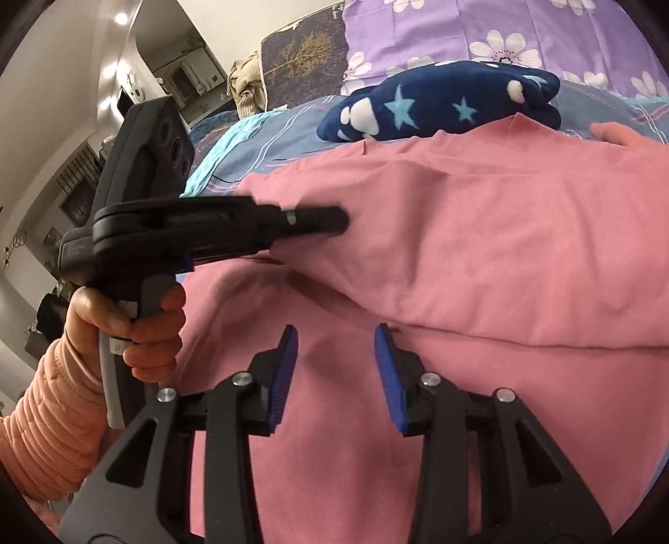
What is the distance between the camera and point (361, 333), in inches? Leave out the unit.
5.1
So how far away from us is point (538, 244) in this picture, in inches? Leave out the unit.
3.9
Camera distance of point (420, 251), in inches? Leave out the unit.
5.3
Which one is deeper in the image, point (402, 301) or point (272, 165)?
point (272, 165)
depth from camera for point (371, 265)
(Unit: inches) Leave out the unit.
5.5
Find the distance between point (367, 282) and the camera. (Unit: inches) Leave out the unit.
5.4
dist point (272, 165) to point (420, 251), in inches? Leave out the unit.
13.5
